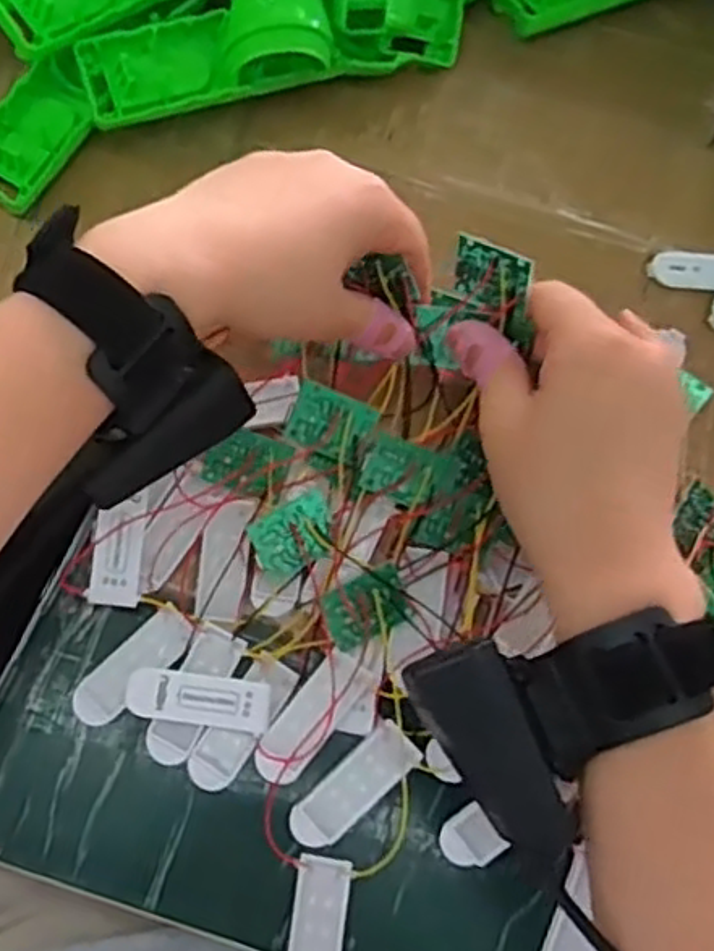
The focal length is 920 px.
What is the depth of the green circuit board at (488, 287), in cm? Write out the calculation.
Endpoints: (460, 234), (521, 323)
True size ~ 4.2 cm
Apparent size = sqrt((521 - 460)**2 + (323 - 234)**2) = 108 px
Distance from the camera = focal length * true size / apparent size = 920 * 4.2 / 108 = 35.8 cm
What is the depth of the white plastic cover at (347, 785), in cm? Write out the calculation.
Endpoints: (297, 843), (406, 736)
True size ~ 6.1 cm
Apparent size = sqrt((406 - 297)**2 + (843 - 736)**2) = 153 px
Distance from the camera = focal length * true size / apparent size = 920 * 6.1 / 153 = 36.7 cm
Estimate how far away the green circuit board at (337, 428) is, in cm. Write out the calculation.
Endpoints: (291, 408), (369, 442)
True size ~ 3.5 cm
Apparent size = sqrt((369 - 291)**2 + (442 - 408)**2) = 85 px
Distance from the camera = focal length * true size / apparent size = 920 * 3.5 / 85 = 37.9 cm
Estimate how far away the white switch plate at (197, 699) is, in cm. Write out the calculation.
Endpoints: (126, 689), (269, 711)
True size ~ 5.8 cm
Apparent size = sqrt((269 - 126)**2 + (711 - 689)**2) = 145 px
Distance from the camera = focal length * true size / apparent size = 920 * 5.8 / 145 = 36.8 cm
